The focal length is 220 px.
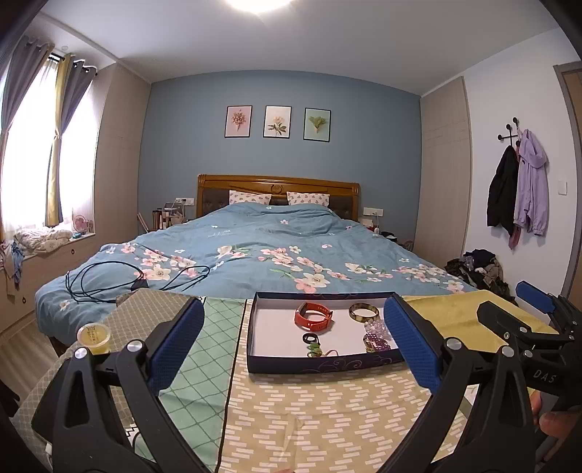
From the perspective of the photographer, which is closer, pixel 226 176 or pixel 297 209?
pixel 297 209

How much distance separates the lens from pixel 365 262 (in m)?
1.085

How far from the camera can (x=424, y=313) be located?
40.5cm

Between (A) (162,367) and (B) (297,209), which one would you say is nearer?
(A) (162,367)

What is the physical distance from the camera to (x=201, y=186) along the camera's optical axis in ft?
7.748

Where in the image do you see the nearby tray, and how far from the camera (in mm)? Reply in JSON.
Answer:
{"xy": [320, 365], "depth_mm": 253}

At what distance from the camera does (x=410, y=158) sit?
245.6 cm

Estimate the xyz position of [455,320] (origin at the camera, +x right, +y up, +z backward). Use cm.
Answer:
(34.6, -18.3, -36.2)

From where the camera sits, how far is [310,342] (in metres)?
0.317

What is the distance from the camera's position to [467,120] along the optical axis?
150.6 cm

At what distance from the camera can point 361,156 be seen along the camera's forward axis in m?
2.442

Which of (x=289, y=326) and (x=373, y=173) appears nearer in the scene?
(x=289, y=326)

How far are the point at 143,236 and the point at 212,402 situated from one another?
1.234 metres

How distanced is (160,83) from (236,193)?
80.11 inches

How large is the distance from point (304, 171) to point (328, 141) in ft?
1.523

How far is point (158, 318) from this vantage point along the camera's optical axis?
1.071 ft

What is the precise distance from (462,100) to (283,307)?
8.470 feet

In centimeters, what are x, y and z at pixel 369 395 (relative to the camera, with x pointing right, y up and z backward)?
(9.4, -19.9, -21.2)
